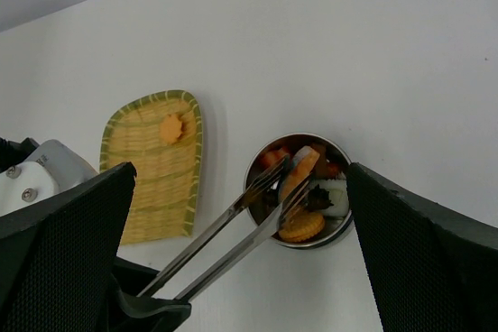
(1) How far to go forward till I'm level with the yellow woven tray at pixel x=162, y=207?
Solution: 126 mm
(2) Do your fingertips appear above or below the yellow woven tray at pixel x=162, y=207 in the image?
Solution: Above
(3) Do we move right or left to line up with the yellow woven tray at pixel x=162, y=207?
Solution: Left
